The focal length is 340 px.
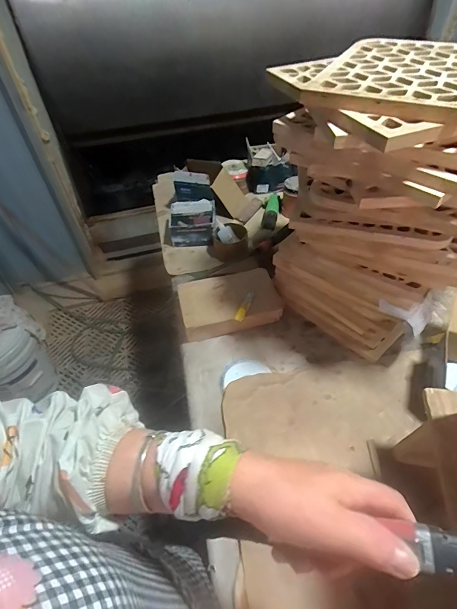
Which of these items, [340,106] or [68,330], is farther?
[68,330]

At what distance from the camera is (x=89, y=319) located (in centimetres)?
162.9

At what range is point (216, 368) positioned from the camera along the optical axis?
74.7cm

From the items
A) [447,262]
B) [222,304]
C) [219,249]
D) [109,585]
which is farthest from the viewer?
[219,249]

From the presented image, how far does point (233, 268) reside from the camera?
909 mm

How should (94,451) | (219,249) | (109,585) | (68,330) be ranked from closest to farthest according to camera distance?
1. (109,585)
2. (94,451)
3. (219,249)
4. (68,330)

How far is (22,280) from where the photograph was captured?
172.5 centimetres

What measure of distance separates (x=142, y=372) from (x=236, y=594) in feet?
3.71

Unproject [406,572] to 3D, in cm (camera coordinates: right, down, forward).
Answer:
(11.2, 16.9, 21.6)

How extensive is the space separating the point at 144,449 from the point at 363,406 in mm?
528

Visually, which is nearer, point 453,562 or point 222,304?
point 453,562

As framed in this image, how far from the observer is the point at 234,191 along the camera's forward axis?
3.798ft

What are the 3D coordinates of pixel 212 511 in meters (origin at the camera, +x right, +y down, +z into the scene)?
(-0.012, 0.148, 0.246)

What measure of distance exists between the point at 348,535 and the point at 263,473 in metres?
0.06

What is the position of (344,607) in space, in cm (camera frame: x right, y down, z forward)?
(16.1, 42.0, 47.7)

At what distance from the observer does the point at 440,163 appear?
1.472 feet

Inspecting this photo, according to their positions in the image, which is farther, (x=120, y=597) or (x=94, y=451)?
(x=94, y=451)

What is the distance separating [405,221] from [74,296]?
147.5cm

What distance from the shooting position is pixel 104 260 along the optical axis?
1746 mm

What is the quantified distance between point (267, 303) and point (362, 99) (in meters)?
0.48

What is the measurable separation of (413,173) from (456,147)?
0.208ft

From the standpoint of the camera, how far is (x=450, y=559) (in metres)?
0.23

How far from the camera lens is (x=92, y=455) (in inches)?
10.63
